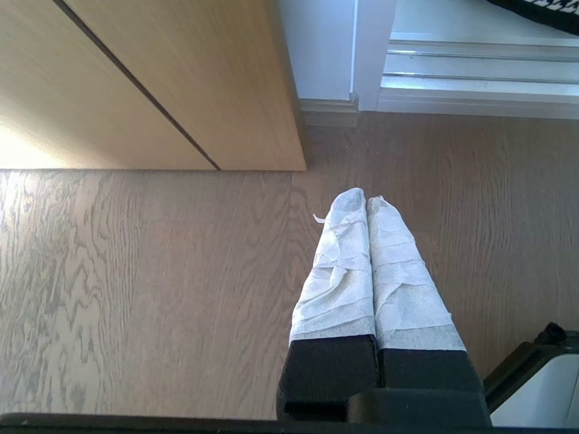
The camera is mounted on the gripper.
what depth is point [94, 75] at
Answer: 44 cm
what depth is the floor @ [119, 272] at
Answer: 75 cm
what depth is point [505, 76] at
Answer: 67 cm
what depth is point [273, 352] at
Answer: 69 cm
